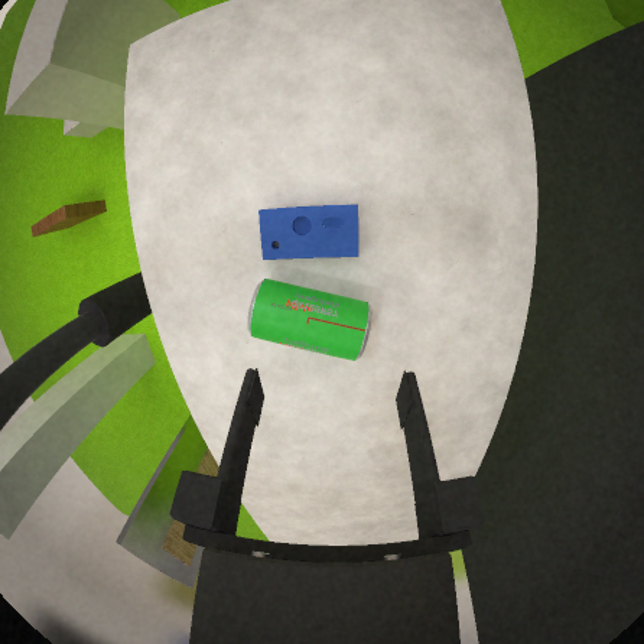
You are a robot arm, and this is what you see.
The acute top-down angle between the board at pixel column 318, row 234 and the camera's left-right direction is 3 degrees.
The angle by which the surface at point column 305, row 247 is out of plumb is 90 degrees.
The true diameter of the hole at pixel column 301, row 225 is 0.8 inches.
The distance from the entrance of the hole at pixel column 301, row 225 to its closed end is 0.3 inches.
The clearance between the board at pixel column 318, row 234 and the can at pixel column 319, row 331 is 0.8 inches.
